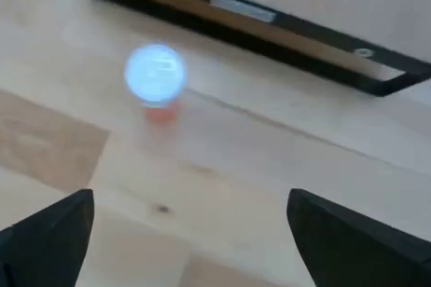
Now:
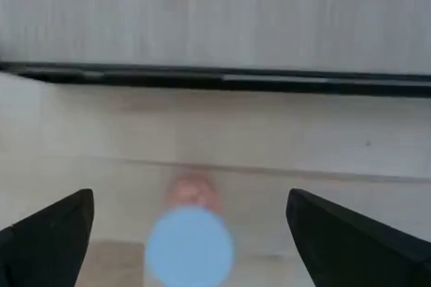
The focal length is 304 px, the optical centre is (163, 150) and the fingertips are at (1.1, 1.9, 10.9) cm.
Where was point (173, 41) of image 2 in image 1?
out of view
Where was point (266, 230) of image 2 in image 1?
[209, 147]
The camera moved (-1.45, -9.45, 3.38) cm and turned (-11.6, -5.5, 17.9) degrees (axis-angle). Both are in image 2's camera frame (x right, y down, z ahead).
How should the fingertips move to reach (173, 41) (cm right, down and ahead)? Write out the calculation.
Match in image 1: out of view, so can't triangulate
Depth by eye: about 11.3 cm
Right of the camera = (x - centre x) * depth / focal length = (173 - 163) * 11.3 / 304 = 0.4 cm
Down from the camera = (y - centre y) * depth / focal length = (41 - 150) * 11.3 / 304 = -4.1 cm
From the fingertips = (right, down, depth) - fingertips = (0.4, -4.1, 11.3) - (1.1, 1.9, 10.9) = (-0.7, -6.0, 0.4) cm
Between the fingers? no
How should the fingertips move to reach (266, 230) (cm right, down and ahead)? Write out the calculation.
Match in image 1: (209, 147)
Lens distortion: small
Without the rotation = (209, 147) rotated by (11.6, 5.5, -17.9) degrees = (228, 65)
Shift in y = 65 - 230 = -165 px
Pixels from centre = 65 - 150 = -85 px
Depth = (focal length * move down - pixels from centre * move ahead) / shift = (304 * (-9.45) - (-85) * 3.38) / (-165) = (-2872.8 - (-287.3)) / (-165) = -2585.5 / (-165) = 15.7 cm
Right of the camera = (x - centre x) * depth / focal length = (266 - 163) * 15.7 / 304 = 5.3 cm
Down from the camera = (y - centre y) * depth / focal length = (230 - 150) * 15.7 / 304 = 4.1 cm
From the fingertips = (right, down, depth) - fingertips = (5.3, 4.1, 15.7) - (1.1, 1.9, 10.9) = (4.2, 2.2, 4.8) cm
Between the fingers? no
